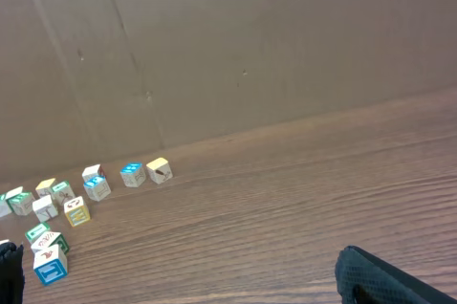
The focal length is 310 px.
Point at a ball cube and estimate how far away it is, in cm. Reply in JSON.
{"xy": [132, 172], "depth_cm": 52.7}
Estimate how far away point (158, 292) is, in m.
0.323
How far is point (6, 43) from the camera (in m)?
0.599
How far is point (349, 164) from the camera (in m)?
0.425
